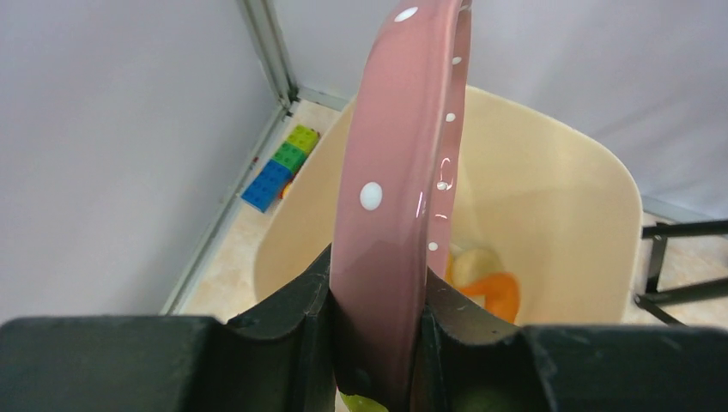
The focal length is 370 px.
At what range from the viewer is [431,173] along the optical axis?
81 mm

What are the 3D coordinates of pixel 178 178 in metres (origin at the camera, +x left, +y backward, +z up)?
(0.230, -0.444, 0.033)

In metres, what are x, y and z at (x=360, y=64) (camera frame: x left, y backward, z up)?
(0.014, -0.503, 0.192)

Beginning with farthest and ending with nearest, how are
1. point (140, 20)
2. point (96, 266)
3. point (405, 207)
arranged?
1. point (96, 266)
2. point (140, 20)
3. point (405, 207)

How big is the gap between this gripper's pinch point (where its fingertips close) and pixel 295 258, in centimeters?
12.3

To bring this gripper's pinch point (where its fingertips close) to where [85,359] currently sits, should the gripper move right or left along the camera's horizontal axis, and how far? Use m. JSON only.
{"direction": "left", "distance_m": 0.024}

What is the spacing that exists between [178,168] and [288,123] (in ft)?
0.628

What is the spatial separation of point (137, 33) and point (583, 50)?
16.78 inches

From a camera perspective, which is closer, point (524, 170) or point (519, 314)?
point (524, 170)

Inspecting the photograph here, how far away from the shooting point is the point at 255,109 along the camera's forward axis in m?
0.550

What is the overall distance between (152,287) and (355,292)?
1.530ft

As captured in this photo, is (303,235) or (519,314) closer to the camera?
(303,235)

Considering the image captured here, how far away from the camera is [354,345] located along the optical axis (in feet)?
0.289

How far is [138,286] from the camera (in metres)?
0.436

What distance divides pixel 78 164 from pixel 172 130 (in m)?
0.108

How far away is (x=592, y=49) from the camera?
36.8 centimetres

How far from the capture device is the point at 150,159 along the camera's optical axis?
393mm

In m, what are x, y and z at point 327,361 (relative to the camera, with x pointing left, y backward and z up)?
(0.010, -0.087, -0.036)

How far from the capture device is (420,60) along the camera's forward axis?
83 millimetres

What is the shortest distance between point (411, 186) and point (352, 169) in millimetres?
15

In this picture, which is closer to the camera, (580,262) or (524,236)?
(580,262)

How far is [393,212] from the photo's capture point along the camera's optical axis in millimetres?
82

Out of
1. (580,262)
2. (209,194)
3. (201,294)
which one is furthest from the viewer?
(209,194)

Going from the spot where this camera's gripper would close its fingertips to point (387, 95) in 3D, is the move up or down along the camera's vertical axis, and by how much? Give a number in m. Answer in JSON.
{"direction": "up", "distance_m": 0.044}

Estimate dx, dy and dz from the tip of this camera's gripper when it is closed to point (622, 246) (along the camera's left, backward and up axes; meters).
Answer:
(-0.154, -0.075, -0.006)

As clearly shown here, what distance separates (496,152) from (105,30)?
336 millimetres

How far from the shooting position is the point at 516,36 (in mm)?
386
